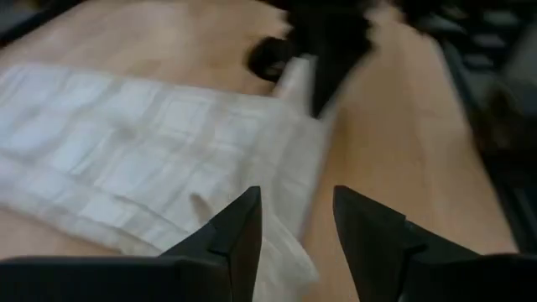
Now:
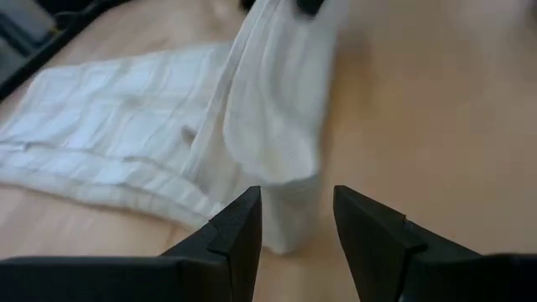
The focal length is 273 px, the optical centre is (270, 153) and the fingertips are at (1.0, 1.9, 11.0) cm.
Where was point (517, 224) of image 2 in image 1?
out of view
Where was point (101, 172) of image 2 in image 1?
[88, 205]
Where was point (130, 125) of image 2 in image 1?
[123, 160]
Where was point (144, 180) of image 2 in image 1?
[141, 229]
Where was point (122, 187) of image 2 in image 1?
[116, 231]
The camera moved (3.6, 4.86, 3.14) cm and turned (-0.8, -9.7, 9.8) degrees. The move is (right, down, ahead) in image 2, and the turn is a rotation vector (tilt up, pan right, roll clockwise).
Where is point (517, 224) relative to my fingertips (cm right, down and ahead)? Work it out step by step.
Same point in image 1: out of view, so can't triangulate
Estimated depth ≈ 11.1 cm
Right of the camera ≈ 10.2 cm
Down from the camera ≈ 2.9 cm
Offset = (right, down, depth) - fingertips = (10.2, 2.9, 11.1) - (1.0, 1.9, 11.0) = (9.2, 1.0, 0.1) cm
Is that point where the fingertips would close? no
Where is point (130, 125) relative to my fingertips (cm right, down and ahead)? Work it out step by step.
Same point in image 1: (123, 160)
Lens distortion: small
Corrected for the turn = (123, 160) rotated by (0.8, 9.7, -9.8) degrees = (181, 175)
Disparity in x = 181 - 130 = 51 px
Pixels from centre = 181 - 270 = -89 px
Depth = (focal length · move right - pixels from centre · move ahead) / disparity = (273 · 3.6 - (-89) · 3.14) / 51 = (982.8 - (-279.46)) / 51 = 1262.26 / 51 = 24.8 cm
Right of the camera = (x - centre x) · depth / focal length = (130 - 270) · 24.8 / 273 = -12.7 cm
Down from the camera = (y - centre y) · depth / focal length = (125 - 153) · 24.8 / 273 = -2.5 cm
Offset = (right, down, depth) - fingertips = (-12.7, -2.5, 24.8) - (1.0, 1.9, 11.0) = (-13.7, -4.4, 13.8) cm
Is that point where the fingertips would close? no
